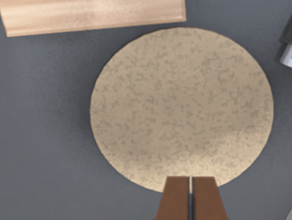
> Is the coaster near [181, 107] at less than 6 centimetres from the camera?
No
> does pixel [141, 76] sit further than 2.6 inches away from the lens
Yes
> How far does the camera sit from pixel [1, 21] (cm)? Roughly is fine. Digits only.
13
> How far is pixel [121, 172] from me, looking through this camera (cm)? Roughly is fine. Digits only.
16
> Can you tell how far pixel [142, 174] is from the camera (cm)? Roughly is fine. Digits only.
15
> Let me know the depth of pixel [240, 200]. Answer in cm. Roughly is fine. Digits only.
16
